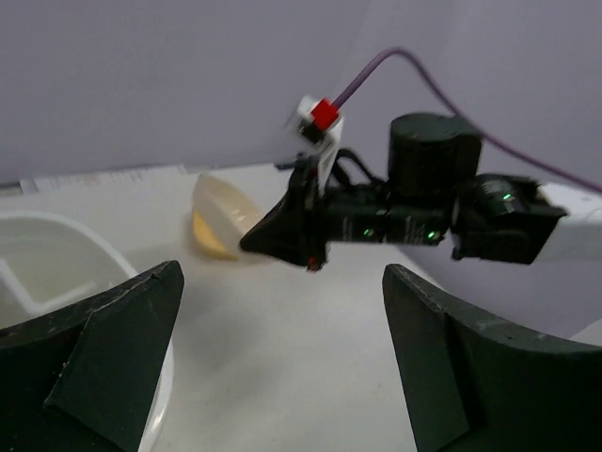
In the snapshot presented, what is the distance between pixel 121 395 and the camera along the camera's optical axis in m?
0.10

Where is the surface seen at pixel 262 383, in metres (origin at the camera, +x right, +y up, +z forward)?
(-0.046, -0.228, 0.546)

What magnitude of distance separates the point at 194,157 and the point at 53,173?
29.4cm

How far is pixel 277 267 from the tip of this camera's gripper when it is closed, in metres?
0.59

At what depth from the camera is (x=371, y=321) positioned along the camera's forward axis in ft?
2.35

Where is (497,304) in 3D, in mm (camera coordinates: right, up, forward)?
(453, -167, 817)

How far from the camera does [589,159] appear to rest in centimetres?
64.0

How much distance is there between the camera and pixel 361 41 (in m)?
0.91

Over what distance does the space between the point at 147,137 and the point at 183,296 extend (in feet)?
1.18

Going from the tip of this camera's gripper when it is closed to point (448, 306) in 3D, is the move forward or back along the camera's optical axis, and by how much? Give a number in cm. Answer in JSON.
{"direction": "back", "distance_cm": 5.4}

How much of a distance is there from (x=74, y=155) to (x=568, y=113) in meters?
0.91

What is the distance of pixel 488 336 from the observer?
2.91 inches

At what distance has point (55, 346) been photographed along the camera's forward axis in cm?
7.4

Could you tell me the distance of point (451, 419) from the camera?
8.4cm

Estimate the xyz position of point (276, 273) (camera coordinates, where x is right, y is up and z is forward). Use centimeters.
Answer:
(-3.5, -8.6, 72.7)

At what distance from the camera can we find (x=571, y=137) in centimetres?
65.1

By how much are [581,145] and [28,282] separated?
0.88 metres

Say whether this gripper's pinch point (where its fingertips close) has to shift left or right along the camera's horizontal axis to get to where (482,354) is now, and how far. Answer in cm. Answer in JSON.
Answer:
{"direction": "right", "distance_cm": 4.1}

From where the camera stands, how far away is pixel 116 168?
0.77 metres

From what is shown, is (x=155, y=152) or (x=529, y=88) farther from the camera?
(x=155, y=152)

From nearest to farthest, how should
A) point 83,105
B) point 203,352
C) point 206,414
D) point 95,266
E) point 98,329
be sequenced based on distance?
point 98,329 → point 95,266 → point 206,414 → point 203,352 → point 83,105

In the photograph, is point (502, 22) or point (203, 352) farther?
point (502, 22)

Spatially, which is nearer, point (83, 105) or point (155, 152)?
point (83, 105)

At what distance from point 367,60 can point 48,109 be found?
702 millimetres

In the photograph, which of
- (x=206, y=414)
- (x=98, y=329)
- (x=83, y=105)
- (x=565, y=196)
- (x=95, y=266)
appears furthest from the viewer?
(x=83, y=105)

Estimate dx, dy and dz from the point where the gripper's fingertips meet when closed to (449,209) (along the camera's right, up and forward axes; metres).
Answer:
(0.139, 0.034, 0.167)

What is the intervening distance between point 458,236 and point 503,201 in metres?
0.05
